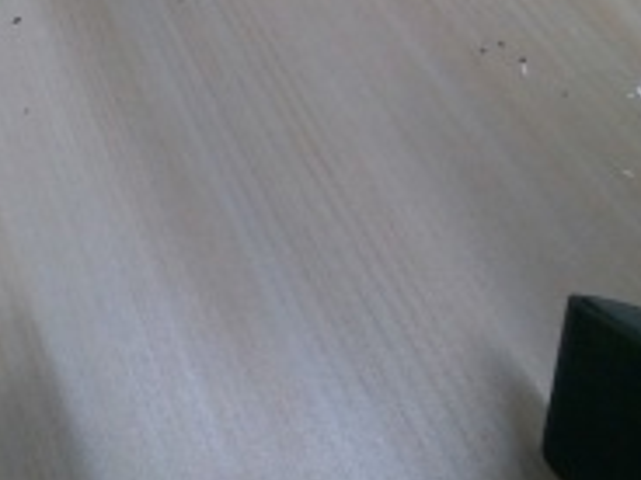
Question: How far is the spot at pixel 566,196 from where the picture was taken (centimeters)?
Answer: 13.2 centimetres.

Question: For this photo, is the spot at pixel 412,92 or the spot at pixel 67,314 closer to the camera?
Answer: The spot at pixel 67,314.

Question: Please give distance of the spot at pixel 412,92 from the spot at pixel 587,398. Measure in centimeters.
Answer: 6.9 centimetres.

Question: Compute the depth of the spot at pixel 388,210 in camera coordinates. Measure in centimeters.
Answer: 12.6 centimetres.

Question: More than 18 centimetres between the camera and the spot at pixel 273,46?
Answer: No.

